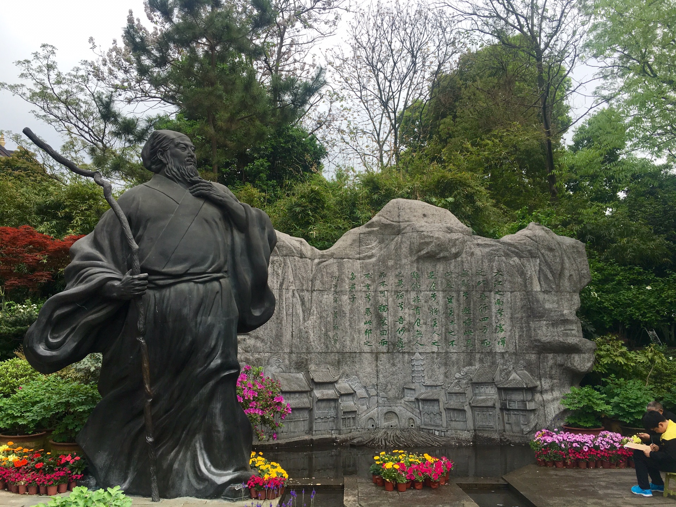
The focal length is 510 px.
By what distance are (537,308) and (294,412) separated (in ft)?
12.0

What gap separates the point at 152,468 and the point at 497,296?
5.60 meters

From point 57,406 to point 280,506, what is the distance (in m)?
3.04

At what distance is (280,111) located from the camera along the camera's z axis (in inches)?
492

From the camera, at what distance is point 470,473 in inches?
211

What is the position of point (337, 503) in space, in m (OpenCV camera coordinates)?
(0.00, 2.14, 4.35)

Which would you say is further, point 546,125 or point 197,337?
point 546,125

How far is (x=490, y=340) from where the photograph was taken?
23.6 feet

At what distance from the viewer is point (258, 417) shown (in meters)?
5.98

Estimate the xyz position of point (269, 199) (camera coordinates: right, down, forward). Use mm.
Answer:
(-1795, -1407, 13344)

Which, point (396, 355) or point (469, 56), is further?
point (469, 56)

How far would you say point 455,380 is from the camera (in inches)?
280

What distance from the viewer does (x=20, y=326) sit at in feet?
28.7

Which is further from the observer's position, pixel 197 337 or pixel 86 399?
pixel 86 399

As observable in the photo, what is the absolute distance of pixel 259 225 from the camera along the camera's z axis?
3.43 m

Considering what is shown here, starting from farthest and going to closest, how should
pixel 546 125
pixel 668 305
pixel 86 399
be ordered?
pixel 546 125 → pixel 668 305 → pixel 86 399

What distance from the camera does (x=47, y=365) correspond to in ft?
9.20

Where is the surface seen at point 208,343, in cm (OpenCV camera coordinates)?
(-76, 52, 298)

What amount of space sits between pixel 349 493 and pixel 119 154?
1247cm

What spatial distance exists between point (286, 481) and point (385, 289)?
346 cm

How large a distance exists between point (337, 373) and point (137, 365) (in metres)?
4.44

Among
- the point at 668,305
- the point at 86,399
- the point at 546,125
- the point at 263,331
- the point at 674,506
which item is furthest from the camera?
the point at 546,125

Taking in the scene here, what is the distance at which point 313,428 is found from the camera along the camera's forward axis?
22.2 feet
